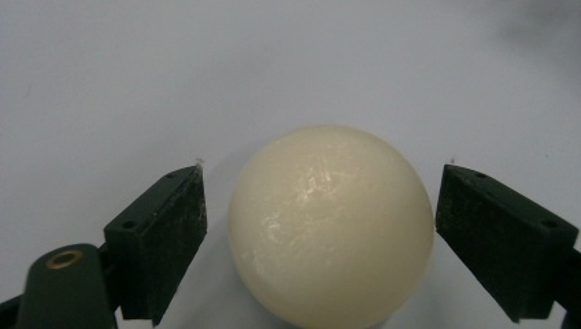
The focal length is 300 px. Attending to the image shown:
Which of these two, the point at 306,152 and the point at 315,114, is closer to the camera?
the point at 306,152

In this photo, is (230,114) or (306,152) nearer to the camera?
(306,152)

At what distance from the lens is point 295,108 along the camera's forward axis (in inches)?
5.81

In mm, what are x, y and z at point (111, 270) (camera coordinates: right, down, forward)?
(-38, 22, 62)

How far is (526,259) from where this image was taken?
65 millimetres

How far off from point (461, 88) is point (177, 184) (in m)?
0.149

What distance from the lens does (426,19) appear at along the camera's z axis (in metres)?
0.177

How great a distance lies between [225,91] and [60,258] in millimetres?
107

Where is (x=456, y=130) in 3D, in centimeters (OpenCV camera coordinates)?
(8.1, -1.7, 14.5)

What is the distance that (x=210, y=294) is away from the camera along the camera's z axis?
111 mm

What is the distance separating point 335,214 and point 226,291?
5.5 cm

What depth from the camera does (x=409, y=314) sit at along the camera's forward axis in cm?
11.0

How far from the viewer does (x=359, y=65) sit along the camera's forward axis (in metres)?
0.161

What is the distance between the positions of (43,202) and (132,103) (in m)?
0.058

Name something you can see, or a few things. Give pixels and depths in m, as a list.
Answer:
- cream ball (332,224): 0.087 m

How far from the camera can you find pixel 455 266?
0.118 meters

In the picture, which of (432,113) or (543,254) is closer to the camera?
(543,254)

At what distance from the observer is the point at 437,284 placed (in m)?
0.115
